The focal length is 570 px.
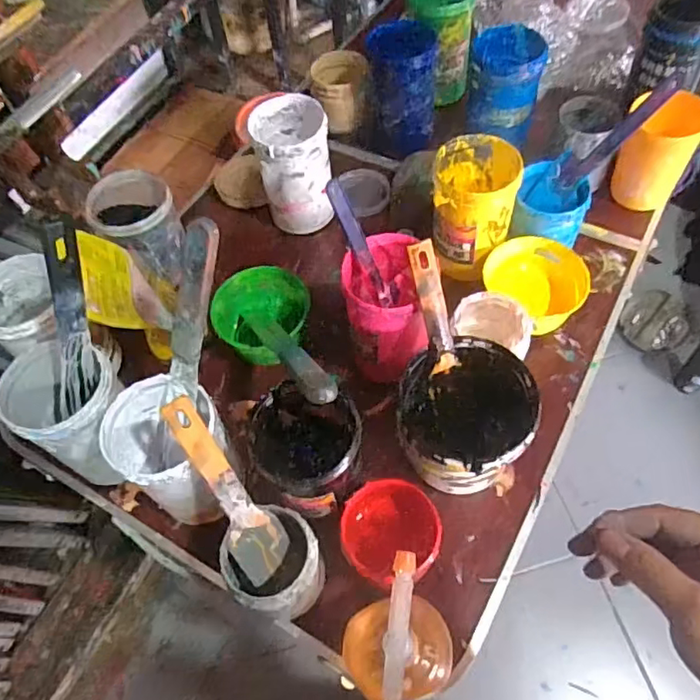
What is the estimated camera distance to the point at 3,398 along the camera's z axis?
20.05 inches

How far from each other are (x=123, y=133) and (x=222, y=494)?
1665 millimetres

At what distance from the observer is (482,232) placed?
64.8 centimetres

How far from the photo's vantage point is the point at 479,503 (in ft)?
1.907

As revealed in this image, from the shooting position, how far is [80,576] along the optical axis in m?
1.109

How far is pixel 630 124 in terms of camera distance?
0.615 metres

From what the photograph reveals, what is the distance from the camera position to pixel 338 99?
82.3cm

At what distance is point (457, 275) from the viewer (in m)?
0.708

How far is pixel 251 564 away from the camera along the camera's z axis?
50.5 centimetres

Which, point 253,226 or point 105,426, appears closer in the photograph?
point 105,426

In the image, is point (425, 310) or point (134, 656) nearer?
point (425, 310)

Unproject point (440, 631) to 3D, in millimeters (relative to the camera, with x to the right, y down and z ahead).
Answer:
(77, 239, 484)

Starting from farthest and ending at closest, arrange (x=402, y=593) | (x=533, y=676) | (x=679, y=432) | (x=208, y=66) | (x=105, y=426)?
(x=208, y=66), (x=679, y=432), (x=533, y=676), (x=105, y=426), (x=402, y=593)

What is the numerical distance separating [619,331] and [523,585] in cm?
68.0

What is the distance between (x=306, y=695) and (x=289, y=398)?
0.870m

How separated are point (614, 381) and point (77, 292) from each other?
1.288m

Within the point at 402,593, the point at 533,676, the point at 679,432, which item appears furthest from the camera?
the point at 679,432

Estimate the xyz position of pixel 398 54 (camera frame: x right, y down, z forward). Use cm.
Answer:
(6.3, -38.8, 74.5)

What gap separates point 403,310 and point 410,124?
388mm

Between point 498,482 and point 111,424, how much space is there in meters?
0.381

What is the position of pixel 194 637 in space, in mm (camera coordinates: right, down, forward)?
(-321, 595, 1174)

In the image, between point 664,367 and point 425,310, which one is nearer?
point 425,310

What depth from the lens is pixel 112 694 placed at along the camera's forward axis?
1.127m
